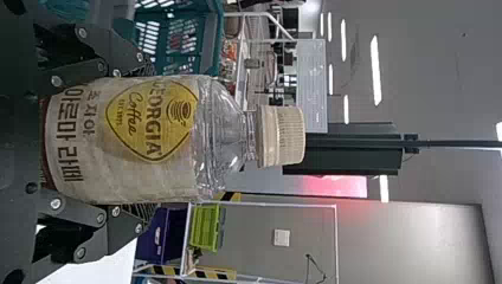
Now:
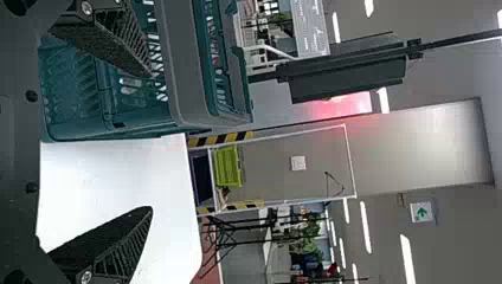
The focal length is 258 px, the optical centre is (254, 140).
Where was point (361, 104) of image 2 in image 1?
[358, 188]
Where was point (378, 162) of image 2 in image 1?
[367, 255]
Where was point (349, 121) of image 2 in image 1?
[342, 203]
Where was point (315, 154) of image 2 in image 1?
[301, 231]
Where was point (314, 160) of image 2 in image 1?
[298, 238]
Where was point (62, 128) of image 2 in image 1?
out of view
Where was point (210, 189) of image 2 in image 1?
[180, 248]
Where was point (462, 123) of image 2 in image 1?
[462, 230]
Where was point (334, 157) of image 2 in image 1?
[321, 240]
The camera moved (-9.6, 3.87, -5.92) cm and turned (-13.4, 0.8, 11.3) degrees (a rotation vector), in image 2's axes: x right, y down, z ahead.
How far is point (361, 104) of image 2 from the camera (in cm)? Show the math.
In image 1: (358, 188)
Lens distortion: small
Without the rotation = (358, 188) rotated by (13.4, -0.8, -11.3) degrees = (355, 107)
Shift in x = 355 - 361 = -6 px, too small to triangulate
Estimated depth ~ 224.6 cm
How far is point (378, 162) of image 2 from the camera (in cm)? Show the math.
In image 1: (367, 255)
Lens distortion: small
Without the rotation = (367, 255) rotated by (13.4, -0.8, -11.3) degrees = (369, 167)
Shift in x = 369 - 378 = -9 px, too small to triangulate
Estimated depth ~ 220.6 cm
